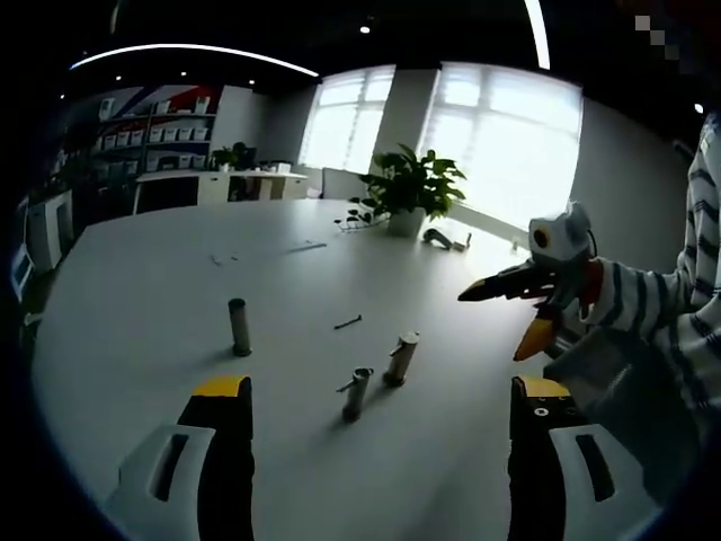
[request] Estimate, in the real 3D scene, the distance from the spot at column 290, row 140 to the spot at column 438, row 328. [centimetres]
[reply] Approx. 487.3cm
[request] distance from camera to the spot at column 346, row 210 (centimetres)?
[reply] Approx. 117.0cm
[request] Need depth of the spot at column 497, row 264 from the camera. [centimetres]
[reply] Approx. 89.9cm
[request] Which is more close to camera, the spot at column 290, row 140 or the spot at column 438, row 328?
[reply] The spot at column 438, row 328
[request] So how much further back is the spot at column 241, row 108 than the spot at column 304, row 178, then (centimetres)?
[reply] Approx. 50.2cm
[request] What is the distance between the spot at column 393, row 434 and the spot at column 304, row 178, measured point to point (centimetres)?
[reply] Approx. 346.3cm
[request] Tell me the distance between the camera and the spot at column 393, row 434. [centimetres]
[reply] Approx. 19.2cm
